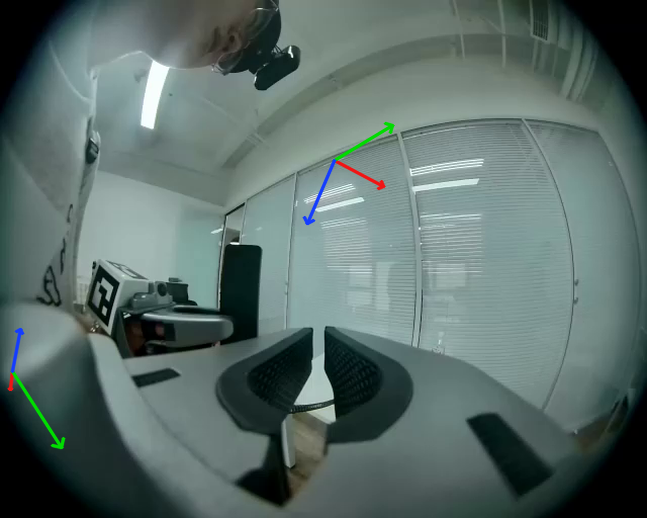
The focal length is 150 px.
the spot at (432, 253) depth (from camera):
0.78 m
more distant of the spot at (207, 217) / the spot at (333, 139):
the spot at (207, 217)
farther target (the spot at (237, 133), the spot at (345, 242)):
the spot at (237, 133)
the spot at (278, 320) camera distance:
1.37 m
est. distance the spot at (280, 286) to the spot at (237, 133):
2.48 m
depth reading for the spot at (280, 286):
1.41 m
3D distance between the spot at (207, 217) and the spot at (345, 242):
2.72 m
